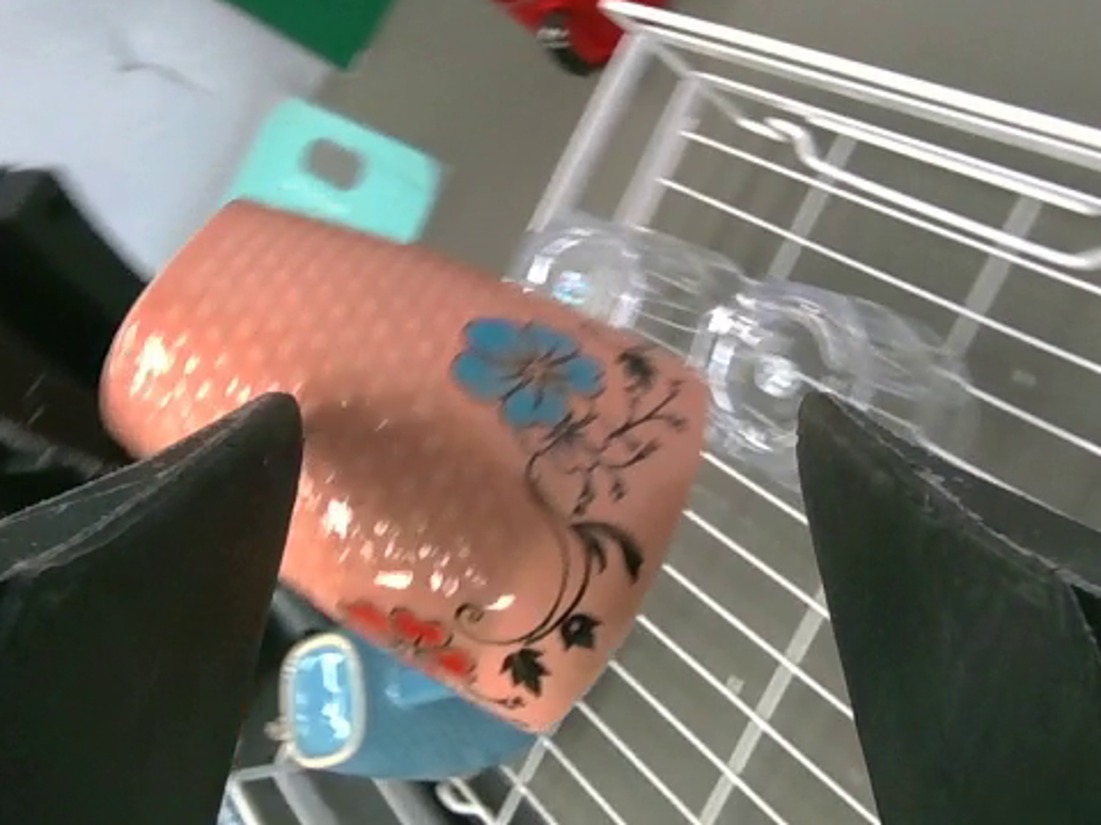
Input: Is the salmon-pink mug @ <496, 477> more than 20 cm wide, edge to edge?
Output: No.
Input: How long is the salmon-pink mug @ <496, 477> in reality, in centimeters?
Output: 10.3 cm.
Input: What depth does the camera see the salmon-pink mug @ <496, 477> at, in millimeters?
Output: Roughly 151 mm.
